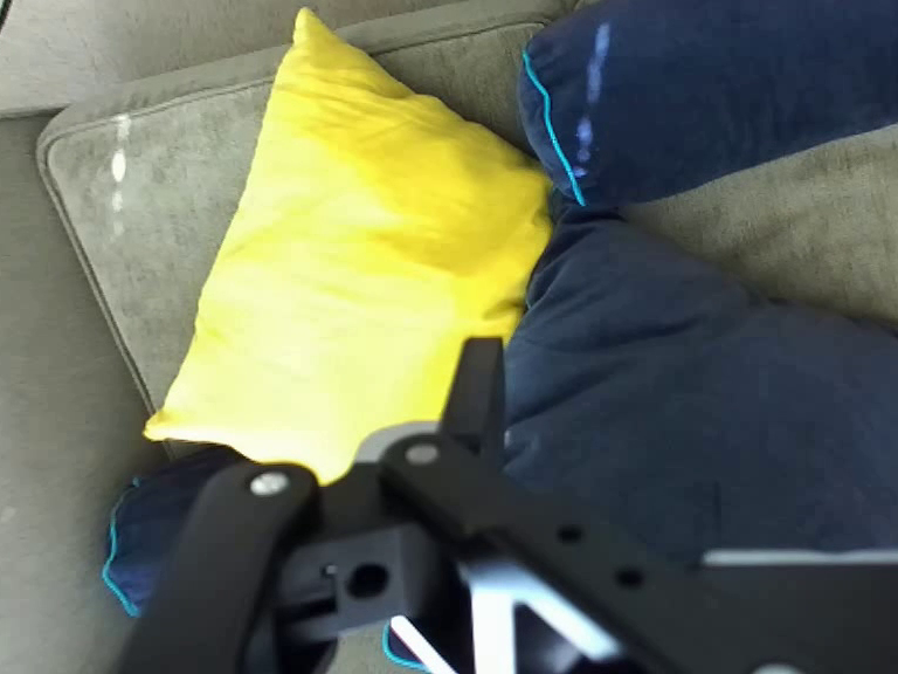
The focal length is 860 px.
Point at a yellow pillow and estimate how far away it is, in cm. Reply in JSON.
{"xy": [387, 236], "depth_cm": 73.6}
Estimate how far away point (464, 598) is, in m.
0.102
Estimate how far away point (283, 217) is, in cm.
76.4
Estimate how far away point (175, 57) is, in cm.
133.0
